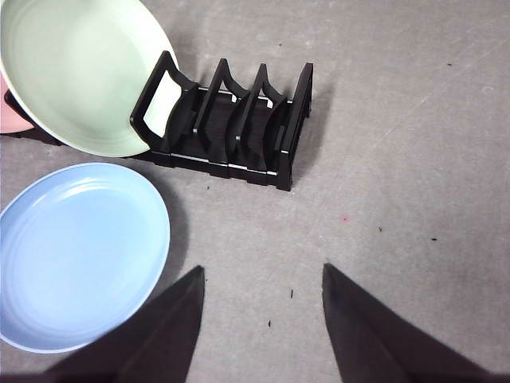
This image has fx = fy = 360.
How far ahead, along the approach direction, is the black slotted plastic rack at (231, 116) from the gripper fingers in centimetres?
32.3 cm ahead.
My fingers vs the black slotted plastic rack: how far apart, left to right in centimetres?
Around 3.5 cm left.
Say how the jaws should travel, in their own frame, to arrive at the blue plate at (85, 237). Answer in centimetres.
Move 19.2 cm left, 11.8 cm down and 24.5 cm forward.
